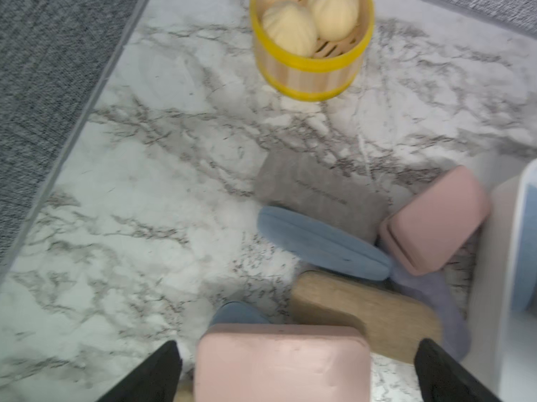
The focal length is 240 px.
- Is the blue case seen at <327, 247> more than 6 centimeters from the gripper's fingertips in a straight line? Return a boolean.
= True
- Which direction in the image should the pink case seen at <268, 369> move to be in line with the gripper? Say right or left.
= right
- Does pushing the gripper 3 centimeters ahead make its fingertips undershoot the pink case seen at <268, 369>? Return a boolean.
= True
